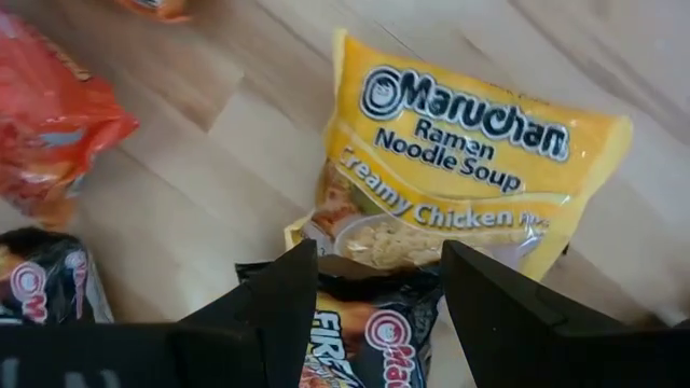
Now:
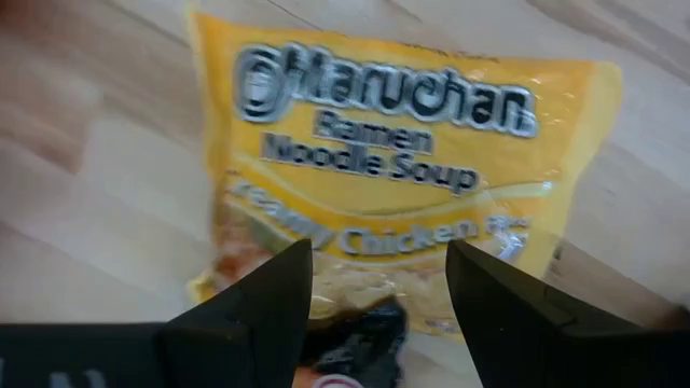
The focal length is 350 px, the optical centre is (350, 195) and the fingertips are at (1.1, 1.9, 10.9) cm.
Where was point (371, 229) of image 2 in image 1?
[438, 207]
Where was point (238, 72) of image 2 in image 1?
[370, 83]
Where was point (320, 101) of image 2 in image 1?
[422, 113]
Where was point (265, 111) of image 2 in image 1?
[383, 112]
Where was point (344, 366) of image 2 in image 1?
[395, 306]
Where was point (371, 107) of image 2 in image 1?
[456, 122]
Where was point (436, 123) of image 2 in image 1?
[498, 141]
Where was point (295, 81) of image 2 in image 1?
[408, 95]
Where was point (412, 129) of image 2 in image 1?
[481, 142]
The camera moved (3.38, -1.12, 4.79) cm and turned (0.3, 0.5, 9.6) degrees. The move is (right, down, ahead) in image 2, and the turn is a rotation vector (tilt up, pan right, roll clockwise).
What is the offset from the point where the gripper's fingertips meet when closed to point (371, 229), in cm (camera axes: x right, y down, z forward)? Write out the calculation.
Match in image 1: (438, 207)
Lens distortion: small
With the camera's turn undone = (438, 207) rotated by (-0.3, -0.5, -9.6) degrees = (436, 194)
Parallax in x = 436 - 371 = 65 px
Pixels from centre = 436 - 350 = 86 px
Depth = (focal length × move right - pixels from centre × move ahead) / parallax = (350 × 3.38 - 86 × 4.79) / 65 = (1183 - 411.94) / 65 = 771.06 / 65 = 11.9 cm
Right of the camera = (x - centre x) × depth / focal length = (371 - 350) × 11.9 / 350 = 0.7 cm
Down from the camera = (y - centre y) × depth / focal length = (229 - 195) × 11.9 / 350 = 1.2 cm
From the fingertips = (right, down, depth) - fingertips = (0.7, 1.2, 11.9) - (1.1, 1.9, 10.9) = (-0.4, -0.7, 1.0) cm
Would closing now pinch that exact spot? maybe
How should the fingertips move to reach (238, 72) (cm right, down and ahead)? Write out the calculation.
Match in image 1: (370, 83)
Lens distortion: small
With the camera's turn undone = (370, 83) rotated by (-0.3, -0.5, -9.6) degrees = (348, 84)
Parallax in x = 348 - 238 = 110 px
Pixels from centre = 348 - 350 = -2 px
Depth = (focal length × move right - pixels from centre × move ahead) / parallax = (350 × 3.38 - (-2) × 4.79) / 110 = (1183 - (-9.58)) / 110 = 1192.58 / 110 = 10.8 cm
Right of the camera = (x - centre x) × depth / focal length = (238 - 350) × 10.8 / 350 = -3.5 cm
Down from the camera = (y - centre y) × depth / focal length = (72 - 195) × 10.8 / 350 = -3.8 cm
From the fingertips = (right, down, depth) - fingertips = (-3.5, -3.8, 10.8) - (1.1, 1.9, 10.9) = (-4.6, -5.7, -0.1) cm
Would closing now pinch that exact spot? no
